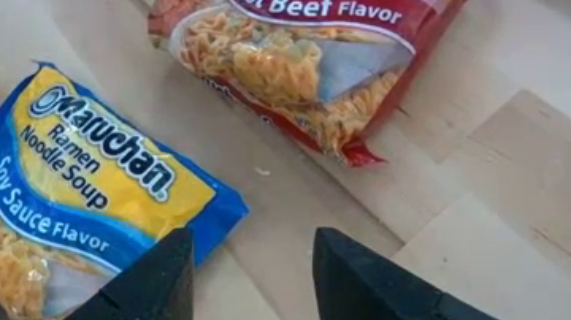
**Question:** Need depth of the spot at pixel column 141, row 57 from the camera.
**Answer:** Depth: 27.7 cm.

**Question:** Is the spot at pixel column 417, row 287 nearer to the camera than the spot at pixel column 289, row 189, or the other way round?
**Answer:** The spot at pixel column 417, row 287, it seems.

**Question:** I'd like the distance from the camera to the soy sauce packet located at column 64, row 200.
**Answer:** The camera is 21.4 cm from the soy sauce packet located at column 64, row 200.

